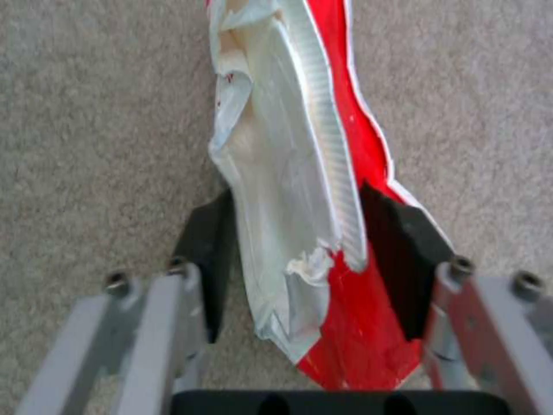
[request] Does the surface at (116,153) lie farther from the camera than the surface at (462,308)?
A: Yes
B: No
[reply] A
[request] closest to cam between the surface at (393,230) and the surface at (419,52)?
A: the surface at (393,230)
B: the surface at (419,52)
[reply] A
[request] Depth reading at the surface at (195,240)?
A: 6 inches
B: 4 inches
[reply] B
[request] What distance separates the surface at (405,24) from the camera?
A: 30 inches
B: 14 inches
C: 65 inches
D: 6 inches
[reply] D
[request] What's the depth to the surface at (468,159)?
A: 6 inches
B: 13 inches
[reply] A
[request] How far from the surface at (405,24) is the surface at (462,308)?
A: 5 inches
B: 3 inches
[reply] A
